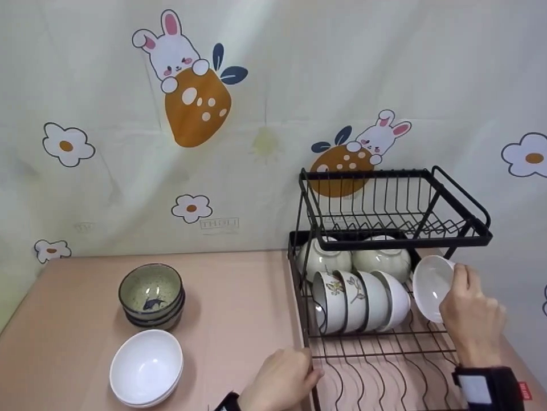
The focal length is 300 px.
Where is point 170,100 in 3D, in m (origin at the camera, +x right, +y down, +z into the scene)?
(-0.173, -0.175, 0.486)

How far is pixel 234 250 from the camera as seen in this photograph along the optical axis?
2.471ft

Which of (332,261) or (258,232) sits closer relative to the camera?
(332,261)

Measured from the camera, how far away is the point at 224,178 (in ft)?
1.970

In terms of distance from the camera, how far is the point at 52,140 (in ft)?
1.630

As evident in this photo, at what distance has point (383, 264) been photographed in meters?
0.662

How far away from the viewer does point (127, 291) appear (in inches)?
21.52

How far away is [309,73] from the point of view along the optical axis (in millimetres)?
482

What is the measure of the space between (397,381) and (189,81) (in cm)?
61.5

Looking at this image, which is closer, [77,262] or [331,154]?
[331,154]

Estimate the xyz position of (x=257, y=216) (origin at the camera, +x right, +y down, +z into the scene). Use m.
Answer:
(-0.038, 0.025, 0.683)

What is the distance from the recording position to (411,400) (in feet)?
1.687

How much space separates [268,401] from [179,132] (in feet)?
1.389

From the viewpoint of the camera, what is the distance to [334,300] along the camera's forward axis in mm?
533

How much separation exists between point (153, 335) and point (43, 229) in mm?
390

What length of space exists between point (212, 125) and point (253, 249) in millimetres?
371

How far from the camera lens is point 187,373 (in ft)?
1.729

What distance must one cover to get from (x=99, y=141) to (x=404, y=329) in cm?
68.6

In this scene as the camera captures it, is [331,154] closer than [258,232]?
Yes

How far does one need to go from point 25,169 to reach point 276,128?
484 mm

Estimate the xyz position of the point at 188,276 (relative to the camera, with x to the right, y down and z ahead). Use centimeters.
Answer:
(-20.1, 16.6, 69.0)
